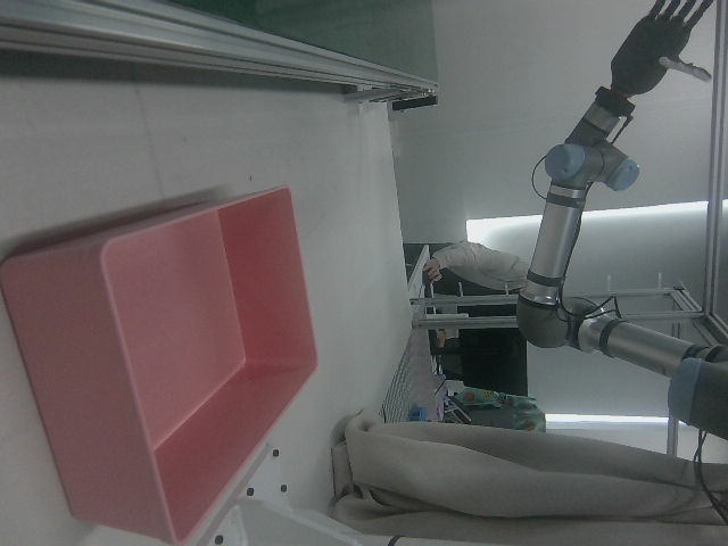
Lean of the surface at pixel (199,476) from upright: 3°
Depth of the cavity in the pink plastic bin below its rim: 9.7cm
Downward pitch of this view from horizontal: 16°
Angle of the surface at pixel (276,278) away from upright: 2°
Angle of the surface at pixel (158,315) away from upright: 90°
